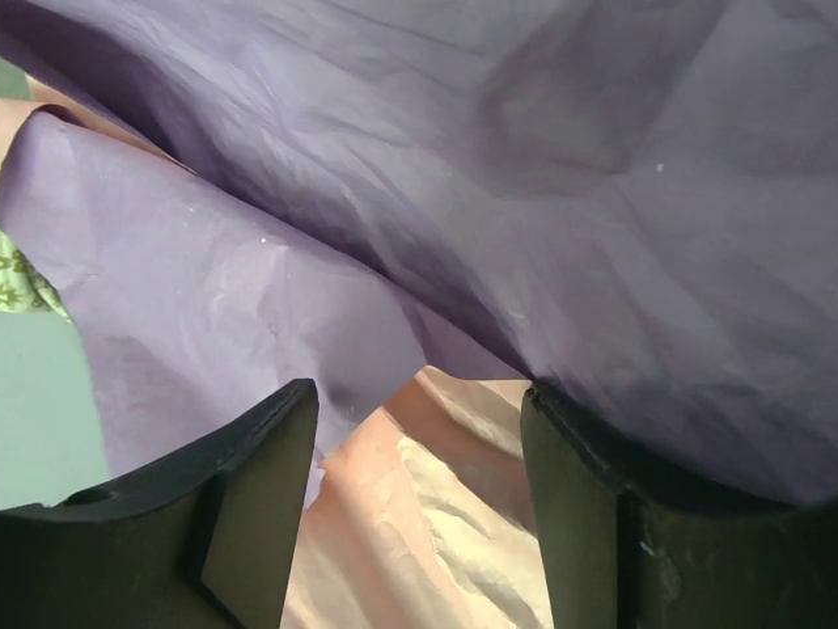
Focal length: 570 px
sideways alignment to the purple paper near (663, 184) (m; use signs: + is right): 0.042
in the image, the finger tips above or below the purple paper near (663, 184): below
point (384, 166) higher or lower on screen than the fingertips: higher
